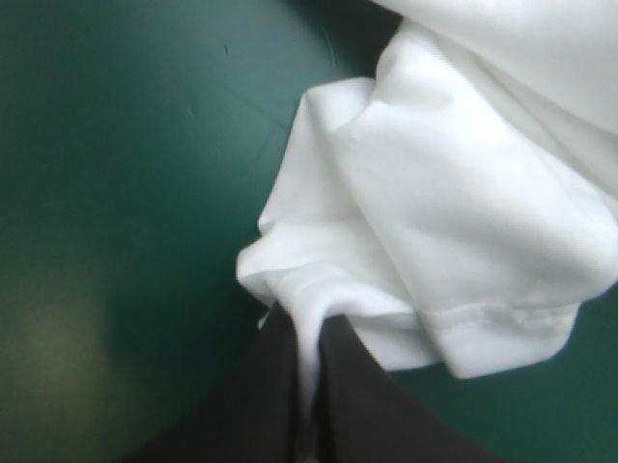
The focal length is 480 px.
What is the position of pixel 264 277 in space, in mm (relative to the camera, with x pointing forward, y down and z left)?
(129, 19, 11)

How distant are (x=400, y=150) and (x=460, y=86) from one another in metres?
0.02

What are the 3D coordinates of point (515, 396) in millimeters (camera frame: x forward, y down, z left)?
(149, 59, -65)

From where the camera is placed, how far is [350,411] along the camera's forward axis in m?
0.07

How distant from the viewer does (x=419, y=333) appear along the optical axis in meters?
0.13

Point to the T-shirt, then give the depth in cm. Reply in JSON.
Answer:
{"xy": [426, 212], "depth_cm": 12.4}

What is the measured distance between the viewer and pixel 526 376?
14.9 cm

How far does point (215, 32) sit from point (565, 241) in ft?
0.36

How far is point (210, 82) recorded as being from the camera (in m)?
0.14

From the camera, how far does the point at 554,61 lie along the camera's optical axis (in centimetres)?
12.5

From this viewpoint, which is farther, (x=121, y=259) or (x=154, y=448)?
(x=121, y=259)

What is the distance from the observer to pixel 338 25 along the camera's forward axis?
143 millimetres

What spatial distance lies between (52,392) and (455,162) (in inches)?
4.93

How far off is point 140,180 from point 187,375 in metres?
0.06

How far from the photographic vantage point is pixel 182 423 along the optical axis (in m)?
0.07

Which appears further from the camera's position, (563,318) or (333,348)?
(563,318)

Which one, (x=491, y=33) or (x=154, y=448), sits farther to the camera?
(x=491, y=33)

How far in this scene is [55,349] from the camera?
0.437 ft
